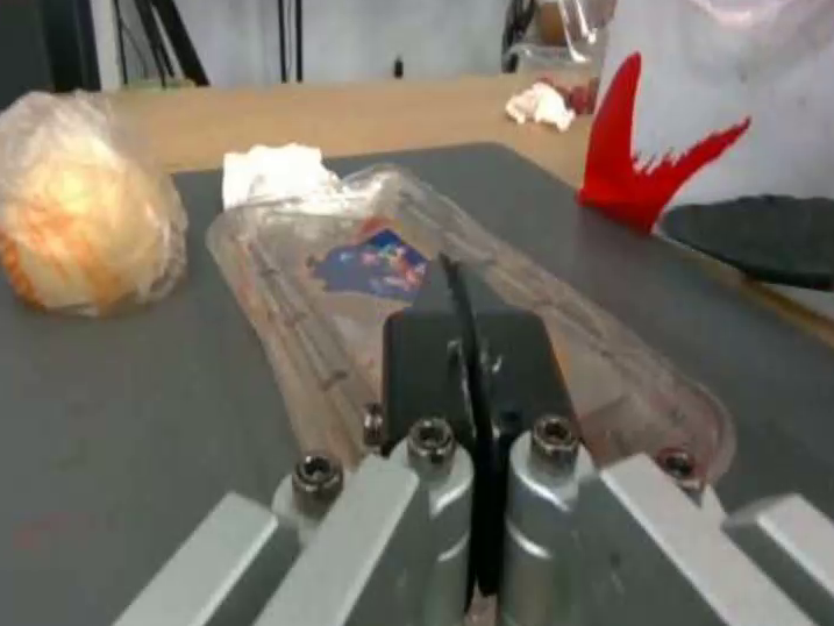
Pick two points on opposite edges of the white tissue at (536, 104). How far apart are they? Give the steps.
Physical size ≈ 6.3 cm
Edges: (510, 100), (569, 110)
Apparent size = √((569 − 510)² + (110 − 100)²) = 60 px
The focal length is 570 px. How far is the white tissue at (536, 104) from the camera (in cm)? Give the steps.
Depth = focal length × physical size ÷ apparent size = 570 × 6.3 ÷ 60 = 59.9 cm
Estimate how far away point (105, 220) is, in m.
0.25
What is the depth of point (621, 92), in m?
0.36
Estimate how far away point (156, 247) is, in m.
0.27
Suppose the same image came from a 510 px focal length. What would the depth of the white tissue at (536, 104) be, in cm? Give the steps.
Depth = focal length × physical size ÷ apparent size = 510 × 6.3 ÷ 60 = 53.5 cm
